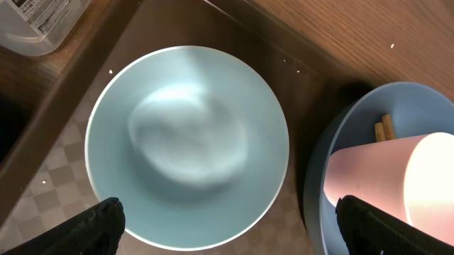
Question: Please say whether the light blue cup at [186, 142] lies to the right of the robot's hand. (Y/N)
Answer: N

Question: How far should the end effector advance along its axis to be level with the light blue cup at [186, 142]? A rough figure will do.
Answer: 8 cm in the pointing direction.

